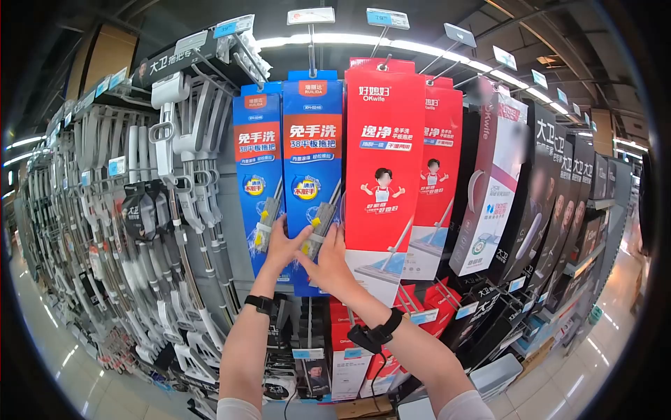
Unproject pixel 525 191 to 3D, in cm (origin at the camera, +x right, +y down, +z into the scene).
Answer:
(54.2, -2.9, 41.2)

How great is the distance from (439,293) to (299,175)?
25.02 inches

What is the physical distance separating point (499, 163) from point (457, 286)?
1.873 ft

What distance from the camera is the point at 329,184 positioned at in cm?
47.5

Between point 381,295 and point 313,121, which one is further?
point 381,295

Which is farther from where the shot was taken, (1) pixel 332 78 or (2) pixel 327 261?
(1) pixel 332 78

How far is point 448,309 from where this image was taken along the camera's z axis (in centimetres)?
64.1

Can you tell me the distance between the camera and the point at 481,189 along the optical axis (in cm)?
41.6

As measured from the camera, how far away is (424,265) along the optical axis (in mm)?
611

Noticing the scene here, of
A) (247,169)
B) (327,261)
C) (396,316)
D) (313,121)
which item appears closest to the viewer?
(396,316)

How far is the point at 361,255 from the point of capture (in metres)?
0.475

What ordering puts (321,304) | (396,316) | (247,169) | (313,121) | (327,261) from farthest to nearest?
1. (321,304)
2. (247,169)
3. (313,121)
4. (327,261)
5. (396,316)

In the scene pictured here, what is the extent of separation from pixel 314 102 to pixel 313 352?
0.617 meters

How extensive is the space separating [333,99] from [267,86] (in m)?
0.243

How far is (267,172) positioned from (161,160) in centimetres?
30.0

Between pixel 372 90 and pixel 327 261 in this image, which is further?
pixel 327 261

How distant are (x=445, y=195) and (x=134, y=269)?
3.409ft

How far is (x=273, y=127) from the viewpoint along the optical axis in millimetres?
501

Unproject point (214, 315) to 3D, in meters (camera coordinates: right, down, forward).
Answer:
(-0.552, 0.539, 0.813)

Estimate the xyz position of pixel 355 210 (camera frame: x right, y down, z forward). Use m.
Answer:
(0.050, 0.017, 0.432)

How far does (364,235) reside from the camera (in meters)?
0.453

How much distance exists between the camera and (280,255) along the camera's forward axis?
1.477ft

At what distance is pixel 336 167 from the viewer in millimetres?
464
